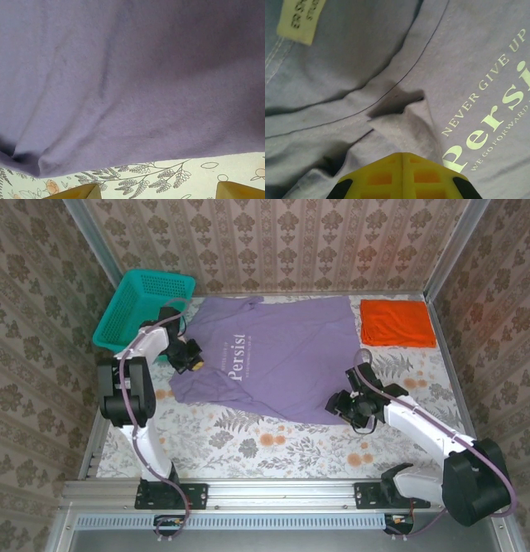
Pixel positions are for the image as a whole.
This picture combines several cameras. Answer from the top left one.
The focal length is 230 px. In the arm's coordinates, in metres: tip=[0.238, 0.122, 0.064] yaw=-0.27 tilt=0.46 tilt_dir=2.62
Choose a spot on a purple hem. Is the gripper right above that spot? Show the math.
Purple hem: pixel (154, 141)
Spot straight below the gripper: (195, 139)
Error right in the image ≈ -0.028 m
Error up in the image ≈ -0.007 m
Image right, in the arm's axes = (cos(yaw), sin(yaw)) = (cos(-0.27), sin(-0.27)) = (0.964, -0.267)
Image up, in the arm's axes = (-sin(yaw), cos(yaw)) = (0.267, 0.964)
Move = error right × image right + error up × image up = -0.028 × (0.964, -0.267) + (-0.007) × (0.267, 0.964) = (-0.029, 0.001) m
Target = tip + move = (0.238, 0.122) + (-0.029, 0.001) = (0.209, 0.123) m
Length of the move = √((-0.029)² + 0.001²) = 0.029 m
Lined up (within 0.02 m)? 0.029 ≥ 0.02, so no
